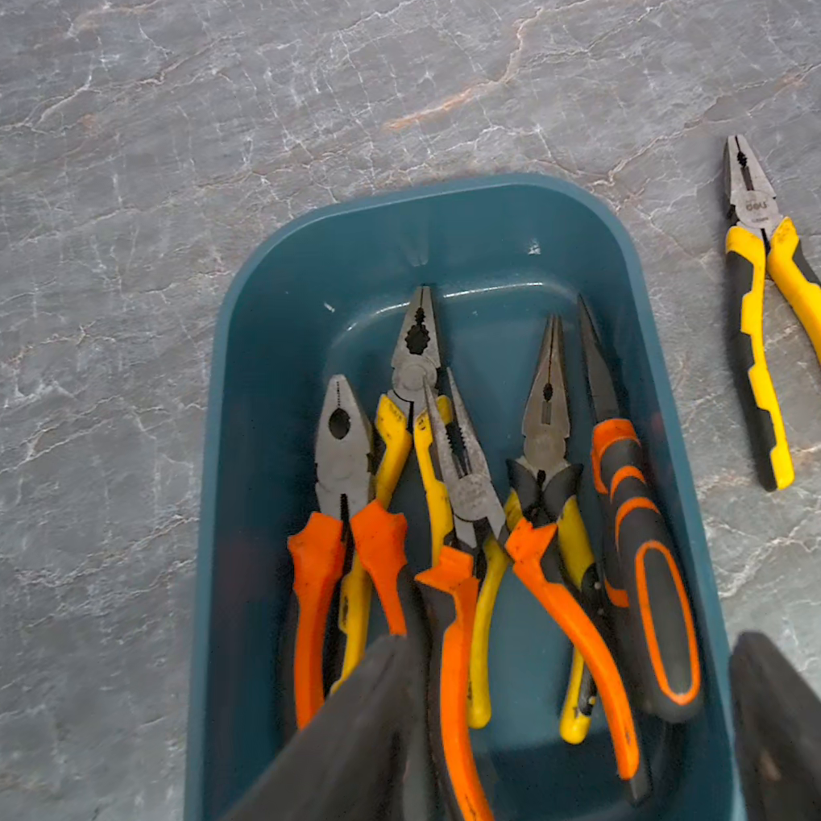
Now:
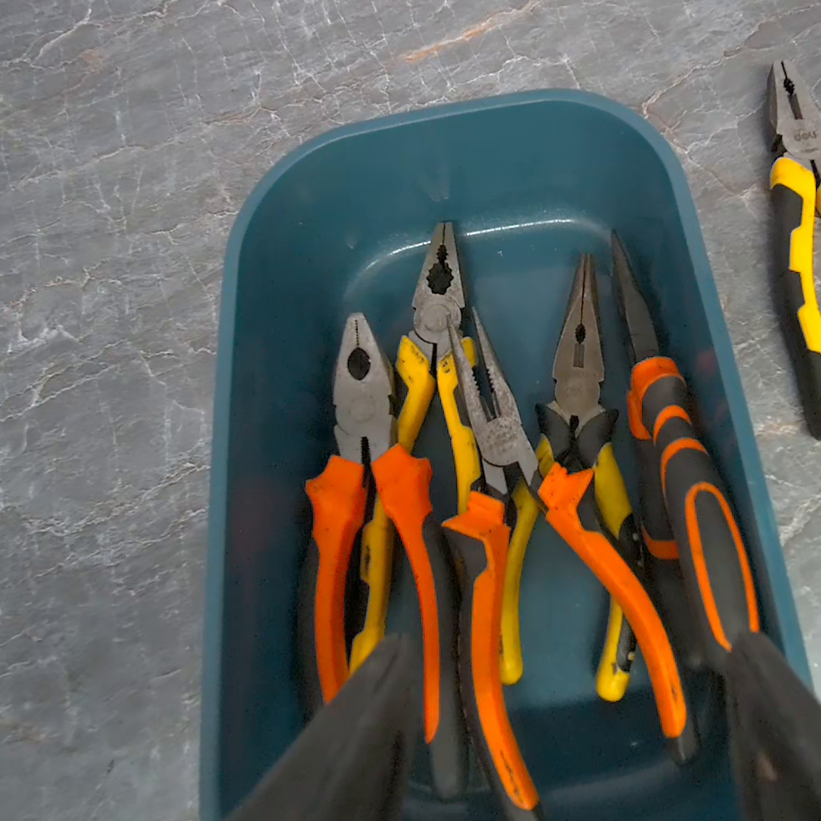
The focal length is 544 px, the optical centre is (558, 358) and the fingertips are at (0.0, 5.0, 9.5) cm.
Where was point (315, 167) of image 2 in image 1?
[301, 242]
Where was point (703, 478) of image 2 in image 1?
[652, 537]
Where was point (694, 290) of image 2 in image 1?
[644, 357]
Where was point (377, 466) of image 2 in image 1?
[355, 522]
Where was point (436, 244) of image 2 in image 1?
[414, 307]
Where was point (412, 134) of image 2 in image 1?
[392, 211]
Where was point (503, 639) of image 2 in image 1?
[472, 686]
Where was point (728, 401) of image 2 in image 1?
[673, 464]
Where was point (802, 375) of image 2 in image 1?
[753, 430]
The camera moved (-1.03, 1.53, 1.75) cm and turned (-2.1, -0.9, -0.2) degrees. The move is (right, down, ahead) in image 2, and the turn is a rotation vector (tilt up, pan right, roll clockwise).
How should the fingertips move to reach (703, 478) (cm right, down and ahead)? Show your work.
Match in image 1: (652, 537)
Lens distortion: small
Corrected for the turn = (652, 537) rotated by (2.1, 0.9, 0.2) degrees = (659, 516)
Shift in x = 659 − 703 = -44 px
Pixels from centre = 659 − 558 = 101 px
Depth = (focal length × move right − pixels from centre × move ahead) / shift = (544 × (-1.03) − 101 × 1.75) / (-44) = (-560.32 − 176.75) / (-44) = -737.07 / (-44) = 16.8 cm
Right of the camera ≈ 4.5 cm
Down from the camera ≈ 3.5 cm
Offset = (right, down, depth) − fingertips = (4.5, 3.5, 16.8) − (0.0, 5.0, 9.5) = (4.5, -1.5, 7.3) cm
Between the fingers? no
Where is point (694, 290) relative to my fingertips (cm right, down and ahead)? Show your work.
Match in image 1: (644, 357)
Lens distortion: small
Corrected for the turn = (644, 357) rotated by (2.1, 0.9, 0.2) degrees = (653, 337)
Shift in y = 337 − 290 = 47 px
Pixels from centre = 337 − 358 = -21 px
Depth = (focal length × move down − pixels from centre × move ahead) / shift = (544 × 1.53 − (-21) × 1.75) / 47 = (832.32 − (-36.75)) / 47 = 869.07 / 47 = 18.5 cm
Right of the camera = (x − centre x) × depth / focal length = (694 − 558) × 18.5 / 544 = 4.6 cm
Down from the camera = (y − centre y) × depth / focal length = (290 − 358) × 18.5 / 544 = -2.3 cm
Offset = (right, down, depth) − fingertips = (4.6, -2.3, 18.5) − (0.0, 5.0, 9.5) = (4.6, -7.3, 9.0) cm
Between the fingers? no
